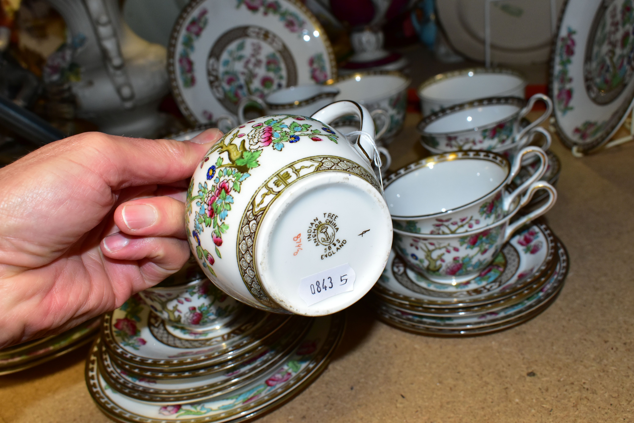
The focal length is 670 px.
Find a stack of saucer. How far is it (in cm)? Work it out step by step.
Pixel: (480, 293)
Endpoints: (380, 314), (566, 267)
Size in the image = sqrt((566 - 380)**2 + (314 - 267)**2) = 192 px
Physical size ~ 11.7 cm
Depth = focal length * physical size / size in the image = 670 * 11.7 / 192 = 40.8 cm
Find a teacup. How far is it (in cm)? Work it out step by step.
Pixel: (290, 213)
Endpoints: (269, 310), (319, 110)
Size in the image = sqrt((319 - 269)**2 + (310 - 110)**2) = 206 px
Physical size ~ 9.5 cm
Depth = focal length * physical size / size in the image = 670 * 9.5 / 206 = 30.9 cm
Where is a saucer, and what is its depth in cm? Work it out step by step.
Pixel: (198, 382)
Endpoints: (111, 385), (307, 330)
Size in the image = sqrt((307 - 111)**2 + (385 - 330)**2) = 204 px
Physical size ~ 11.7 cm
Depth = focal length * physical size / size in the image = 670 * 11.7 / 204 = 38.4 cm
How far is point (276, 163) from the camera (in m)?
0.30
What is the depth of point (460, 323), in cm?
39.4
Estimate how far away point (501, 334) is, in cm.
40.0
